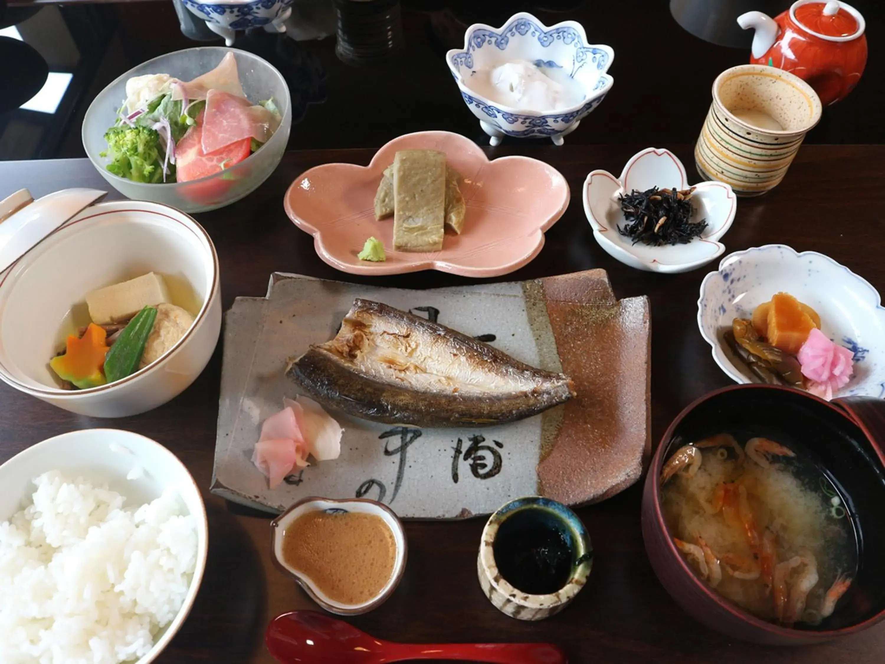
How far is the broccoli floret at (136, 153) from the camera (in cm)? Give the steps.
Endpoints: (101, 154), (164, 154)
Physical size: about 4.5 cm
Size in pixels = 164 - 101 = 63 px
Focal length: about 660 px
Depth = focal length * physical size / size in pixels = 660 * 4.5 / 63 = 47.1 cm
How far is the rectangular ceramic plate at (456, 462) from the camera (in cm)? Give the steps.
Endpoints: (219, 397), (649, 394)
Physical size: about 25.9 cm
Size in pixels = sqrt((649 - 219)^2 + (397 - 394)^2) = 430 px
Depth = focal length * physical size / size in pixels = 660 * 25.9 / 430 = 39.8 cm
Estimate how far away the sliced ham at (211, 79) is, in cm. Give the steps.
Endpoints: (172, 97), (245, 94)
Physical size: about 5.7 cm
Size in pixels = sqrt((245 - 172)^2 + (97 - 94)^2) = 73 px
Depth = focal length * physical size / size in pixels = 660 * 5.7 / 73 = 51.5 cm
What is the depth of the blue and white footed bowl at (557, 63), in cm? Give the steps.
Endpoints: (445, 58), (613, 58)
Physical size: about 13.8 cm
Size in pixels = 613 - 445 = 168 px
Depth = focal length * physical size / size in pixels = 660 * 13.8 / 168 = 54.2 cm
